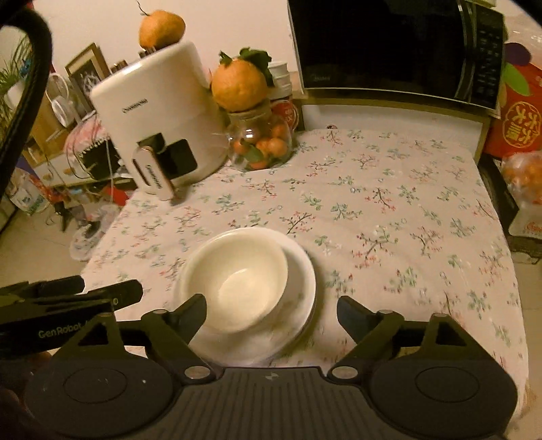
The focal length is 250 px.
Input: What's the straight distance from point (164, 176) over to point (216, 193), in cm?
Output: 10.5
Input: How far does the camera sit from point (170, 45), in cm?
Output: 37.0
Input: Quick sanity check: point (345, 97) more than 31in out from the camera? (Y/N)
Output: N
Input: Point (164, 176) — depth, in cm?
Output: 42.2
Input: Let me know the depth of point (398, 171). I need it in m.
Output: 0.429
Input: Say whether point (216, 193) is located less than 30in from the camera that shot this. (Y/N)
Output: Y
